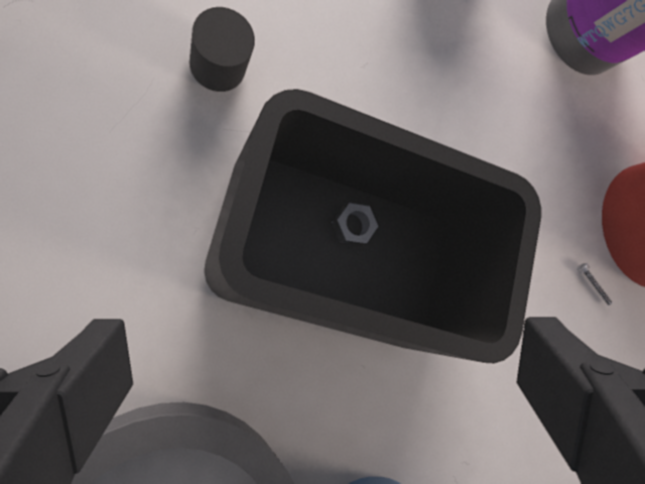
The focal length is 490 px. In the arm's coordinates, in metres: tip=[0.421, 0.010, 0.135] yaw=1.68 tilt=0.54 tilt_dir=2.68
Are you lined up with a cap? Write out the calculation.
Cap: pixel (221, 48)
Spot straight below the gripper: (271, 335)
Gap right in the image: about -0.024 m
Gap up in the image: about 0.109 m
Image right, in the arm's axes = (cos(yaw), sin(yaw)) = (cos(1.68), sin(1.68)) = (-0.109, 0.994)
Image up, in the arm's axes = (-sin(yaw), cos(yaw)) = (-0.994, -0.109)
Move = gap right * image right + gap up * image up = -0.024 * (-0.109, 0.994) + 0.109 * (-0.994, -0.109) = (-0.106, -0.036) m
Goal = tip + move = (0.421, 0.010) + (-0.106, -0.036) = (0.315, -0.026) m
Distance to move = sqrt((-0.106)^2 + (-0.036)^2) = 0.112 m
Lined up (within 0.02 m)? 0.112 >= 0.02, so no
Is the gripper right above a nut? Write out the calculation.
Nut: pixel (365, 220)
Spot straight below the gripper: (271, 335)
Gap right in the image: about 0.041 m
Gap up in the image: about 0.049 m
Image right, in the arm's axes = (cos(yaw), sin(yaw)) = (cos(1.68), sin(1.68)) = (-0.109, 0.994)
Image up, in the arm's axes = (-sin(yaw), cos(yaw)) = (-0.994, -0.109)
Move = gap right * image right + gap up * image up = 0.041 * (-0.109, 0.994) + 0.049 * (-0.994, -0.109) = (-0.053, 0.035) m
Goal = tip + move = (0.421, 0.010) + (-0.053, 0.035) = (0.368, 0.045) m
Distance to move = sqrt((-0.053)^2 + 0.035^2) = 0.064 m
Lined up (within 0.02 m)? 0.064 >= 0.02, so no
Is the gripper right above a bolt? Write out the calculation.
Bolt: pixel (595, 283)
Spot straight below the gripper: (271, 335)
Gap right in the image: about 0.168 m
Gap up in the image: about 0.022 m
Image right, in the arm's axes = (cos(yaw), sin(yaw)) = (cos(1.68), sin(1.68)) = (-0.109, 0.994)
Image up, in the arm's axes = (-sin(yaw), cos(yaw)) = (-0.994, -0.109)
Move = gap right * image right + gap up * image up = 0.168 * (-0.109, 0.994) + 0.022 * (-0.994, -0.109) = (-0.040, 0.165) m
Goal = tip + move = (0.421, 0.010) + (-0.040, 0.165) = (0.381, 0.175) m
Distance to move = sqrt((-0.040)^2 + 0.165^2) = 0.170 m
Lined up (within 0.02 m)? 0.170 >= 0.02, so no
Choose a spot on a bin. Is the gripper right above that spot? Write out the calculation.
Bin: pixel (416, 251)
Spot straight below the gripper: (271, 335)
Gap right in the image: about 0.067 m
Gap up in the image: about 0.037 m
Image right, in the arm's axes = (cos(yaw), sin(yaw)) = (cos(1.68), sin(1.68)) = (-0.109, 0.994)
Image up, in the arm's axes = (-sin(yaw), cos(yaw)) = (-0.994, -0.109)
Move = gap right * image right + gap up * image up = 0.067 * (-0.109, 0.994) + 0.037 * (-0.994, -0.109) = (-0.044, 0.063) m
Goal = tip + move = (0.421, 0.010) + (-0.044, 0.063) = (0.377, 0.073) m
Distance to move = sqrt((-0.044)^2 + 0.063^2) = 0.077 m
Lined up (within 0.02 m)? 0.077 >= 0.02, so no
